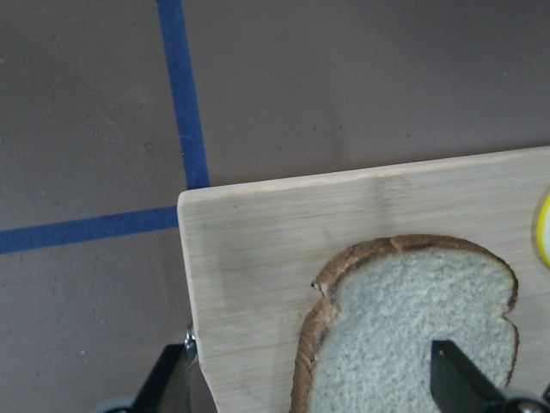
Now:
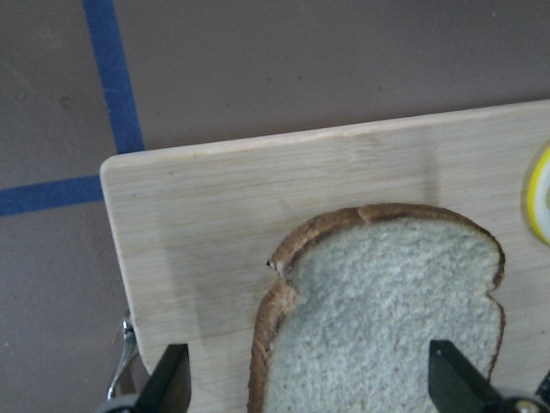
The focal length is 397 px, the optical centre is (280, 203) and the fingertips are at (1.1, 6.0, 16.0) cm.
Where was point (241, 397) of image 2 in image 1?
[284, 405]
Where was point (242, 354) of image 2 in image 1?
[287, 365]
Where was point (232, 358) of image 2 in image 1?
[278, 368]
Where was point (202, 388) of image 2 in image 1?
[251, 395]
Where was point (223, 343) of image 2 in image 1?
[271, 355]
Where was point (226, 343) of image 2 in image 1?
[274, 355]
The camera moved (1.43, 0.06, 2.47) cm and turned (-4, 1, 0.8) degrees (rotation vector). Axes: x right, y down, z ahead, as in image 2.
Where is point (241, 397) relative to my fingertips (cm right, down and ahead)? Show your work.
Match in image 1: (284, 405)
Lens distortion: small
Without the rotation = (284, 405) rotated by (4, -1, -0.8) degrees = (280, 371)
Shift in x = 280 − 241 = 39 px
Pixels from centre = 280 − 280 = 0 px
Depth = (focal length × move right − pixels from centre × move ahead) ÷ shift = (397 × 1.43 − 0 × 2.47) ÷ 39 = (567.71 − 0) ÷ 39 = 567.71 ÷ 39 = 14.6 cm
Right of the camera = (x − centre x) × depth ÷ focal length = (241 − 280) × 14.6 ÷ 397 = -1.4 cm
Down from the camera = (y − centre y) × depth ÷ focal length = (397 − 203) × 14.6 ÷ 397 = 7.1 cm
Offset = (right, down, depth) − fingertips = (-1.4, 7.1, 14.6) − (1.1, 6.0, 16.0) = (-2.5, 1.1, -1.4) cm
Between the fingers? maybe
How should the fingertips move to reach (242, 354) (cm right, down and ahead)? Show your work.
Match in image 1: (287, 365)
Lens distortion: small
Without the rotation = (287, 365) rotated by (4, -1, -0.8) degrees = (282, 333)
Shift in x = 282 − 242 = 40 px
Pixels from centre = 282 − 280 = 2 px
Depth = (focal length × move right − pixels from centre × move ahead) ÷ shift = (397 × 1.43 − 2 × 2.47) ÷ 40 = (567.71 − 4.94) ÷ 40 = 562.77 ÷ 40 = 14.1 cm
Right of the camera = (x − centre x) × depth ÷ focal length = (242 − 280) × 14.1 ÷ 397 = -1.3 cm
Down from the camera = (y − centre y) × depth ÷ focal length = (354 − 203) × 14.1 ÷ 397 = 5.4 cm
Offset = (right, down, depth) − fingertips = (-1.3, 5.4, 14.1) − (1.1, 6.0, 16.0) = (-2.4, -0.6, -1.9) cm
Between the fingers? maybe
